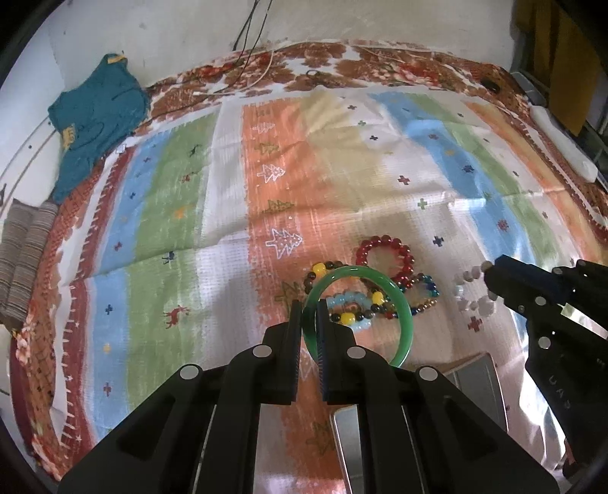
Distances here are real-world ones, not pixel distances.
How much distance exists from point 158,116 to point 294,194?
1.884ft

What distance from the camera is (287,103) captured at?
454 millimetres

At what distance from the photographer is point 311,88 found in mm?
505

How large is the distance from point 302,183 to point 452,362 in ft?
0.988

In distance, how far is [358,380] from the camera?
67 millimetres

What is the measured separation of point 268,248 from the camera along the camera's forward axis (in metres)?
0.270

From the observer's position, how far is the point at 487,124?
1.460 ft

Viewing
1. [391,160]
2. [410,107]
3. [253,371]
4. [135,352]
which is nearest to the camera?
[253,371]

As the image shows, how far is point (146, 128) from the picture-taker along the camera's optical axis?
484mm

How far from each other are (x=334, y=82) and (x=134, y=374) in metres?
0.754

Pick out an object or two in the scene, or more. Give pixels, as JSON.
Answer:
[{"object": "dark red beaded bracelet", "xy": [383, 258]}, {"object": "yellow-and-brown beaded bracelet", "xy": [342, 300]}, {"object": "smooth green jade-like bangle", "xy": [402, 304]}, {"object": "multicoloured small-bead bracelet", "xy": [421, 293]}]

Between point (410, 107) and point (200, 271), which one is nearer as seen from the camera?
point (200, 271)

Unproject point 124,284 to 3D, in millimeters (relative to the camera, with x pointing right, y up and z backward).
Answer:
(-255, -47, -249)

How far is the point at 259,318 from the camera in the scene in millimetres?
229

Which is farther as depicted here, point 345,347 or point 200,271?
point 200,271

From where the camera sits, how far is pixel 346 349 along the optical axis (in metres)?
0.081

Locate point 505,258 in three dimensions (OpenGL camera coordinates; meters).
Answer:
(0.129, -0.005, -0.113)

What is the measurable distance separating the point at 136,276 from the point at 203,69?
772 mm
